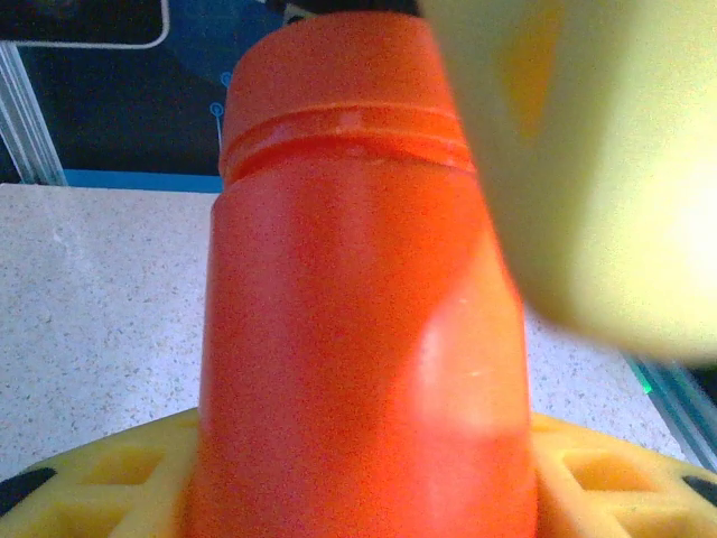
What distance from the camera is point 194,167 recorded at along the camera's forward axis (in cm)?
62.4

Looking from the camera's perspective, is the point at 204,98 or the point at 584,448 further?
the point at 204,98

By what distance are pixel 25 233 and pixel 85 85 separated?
0.684 ft

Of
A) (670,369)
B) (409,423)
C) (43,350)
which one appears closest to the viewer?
(409,423)

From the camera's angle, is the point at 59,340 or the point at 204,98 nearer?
the point at 59,340

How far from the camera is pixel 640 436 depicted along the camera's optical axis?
0.329m

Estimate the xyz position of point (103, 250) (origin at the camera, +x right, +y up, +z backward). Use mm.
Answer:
(-275, 19, -467)

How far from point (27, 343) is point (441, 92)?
16.88 inches

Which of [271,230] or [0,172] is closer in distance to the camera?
[271,230]

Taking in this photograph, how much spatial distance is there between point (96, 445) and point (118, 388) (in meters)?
0.310

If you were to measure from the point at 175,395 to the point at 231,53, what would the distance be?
40.9 centimetres

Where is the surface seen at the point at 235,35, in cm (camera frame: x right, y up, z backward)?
(-14.6, 27.8, -51.6)

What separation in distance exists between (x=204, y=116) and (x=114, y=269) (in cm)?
24.7

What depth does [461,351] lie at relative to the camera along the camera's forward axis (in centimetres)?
5.3

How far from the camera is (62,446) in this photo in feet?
0.969

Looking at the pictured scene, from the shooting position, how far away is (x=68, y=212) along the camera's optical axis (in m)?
0.520

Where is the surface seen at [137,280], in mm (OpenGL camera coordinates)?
(-221, -12, -433)

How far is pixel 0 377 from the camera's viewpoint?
336 millimetres

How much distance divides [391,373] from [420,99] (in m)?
0.035

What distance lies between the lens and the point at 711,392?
0.364m

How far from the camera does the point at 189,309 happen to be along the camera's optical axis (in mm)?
406

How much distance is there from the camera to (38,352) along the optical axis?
356 millimetres

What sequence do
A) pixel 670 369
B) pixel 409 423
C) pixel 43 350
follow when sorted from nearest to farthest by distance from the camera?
pixel 409 423 < pixel 43 350 < pixel 670 369
